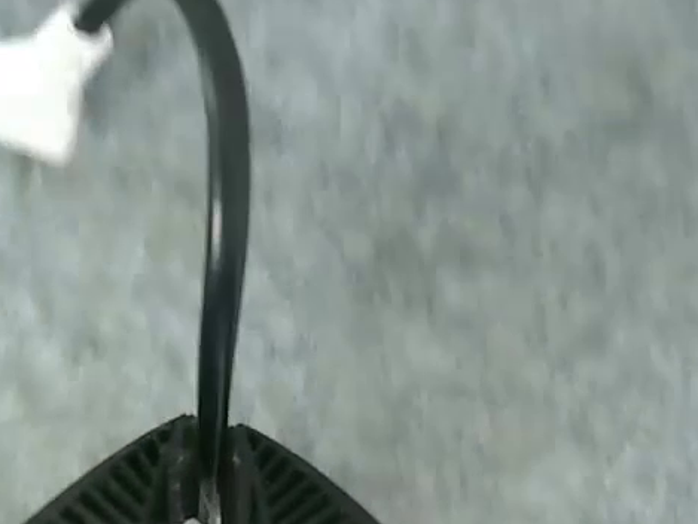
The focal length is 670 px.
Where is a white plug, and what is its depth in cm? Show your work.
Pixel: (31, 94)
Endpoints: (0, 144), (50, 13)
Apparent size = √((50 - 0)² + (144 - 13)²) = 140 px
Actual size ≈ 3.1 cm
Depth = focal length · actual size / apparent size = 670 · 3.1 / 140 = 14.8 cm
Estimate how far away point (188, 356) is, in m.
0.177
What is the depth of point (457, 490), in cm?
19.7
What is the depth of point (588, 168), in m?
0.167
